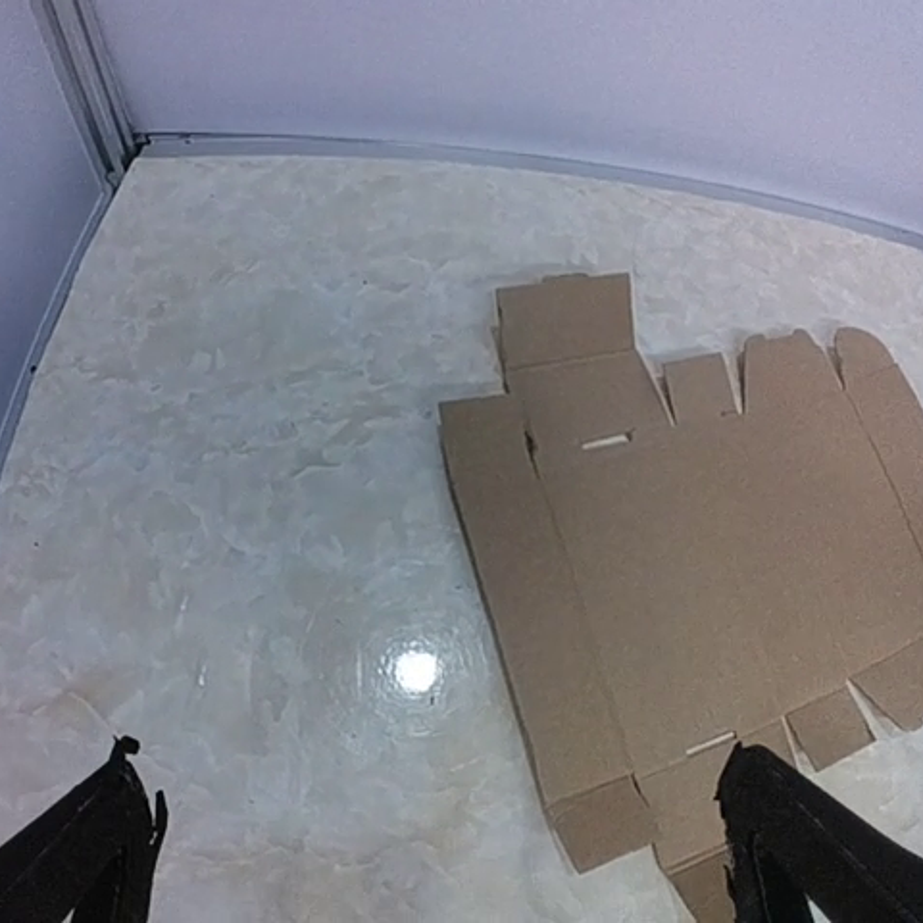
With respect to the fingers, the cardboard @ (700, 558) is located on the right.
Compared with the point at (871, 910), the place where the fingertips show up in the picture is higher.
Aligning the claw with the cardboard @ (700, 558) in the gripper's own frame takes 15 centimetres right and 11 centimetres down.
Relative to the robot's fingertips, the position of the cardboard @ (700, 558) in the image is higher.
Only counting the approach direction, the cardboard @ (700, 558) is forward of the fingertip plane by 23 centimetres.
